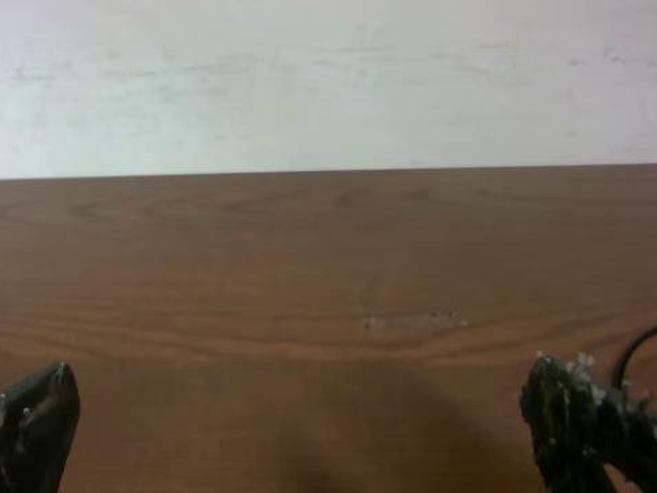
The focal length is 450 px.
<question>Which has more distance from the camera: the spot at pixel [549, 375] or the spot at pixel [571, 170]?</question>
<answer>The spot at pixel [571, 170].</answer>
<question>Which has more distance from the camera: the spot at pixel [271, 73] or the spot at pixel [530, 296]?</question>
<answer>The spot at pixel [271, 73].</answer>
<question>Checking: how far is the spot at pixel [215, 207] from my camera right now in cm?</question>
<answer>Roughly 52.7 centimetres.</answer>
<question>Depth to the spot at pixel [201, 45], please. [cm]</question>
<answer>Roughly 52.0 centimetres.</answer>
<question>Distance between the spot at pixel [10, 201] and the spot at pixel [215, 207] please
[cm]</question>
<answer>Roughly 28.8 centimetres.</answer>
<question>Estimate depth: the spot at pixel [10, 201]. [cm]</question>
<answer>Roughly 55.4 centimetres.</answer>
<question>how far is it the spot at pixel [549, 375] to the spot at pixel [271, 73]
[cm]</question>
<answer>Roughly 51.7 centimetres.</answer>
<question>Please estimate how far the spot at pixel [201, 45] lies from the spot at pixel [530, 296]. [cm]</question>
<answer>Roughly 44.8 centimetres.</answer>
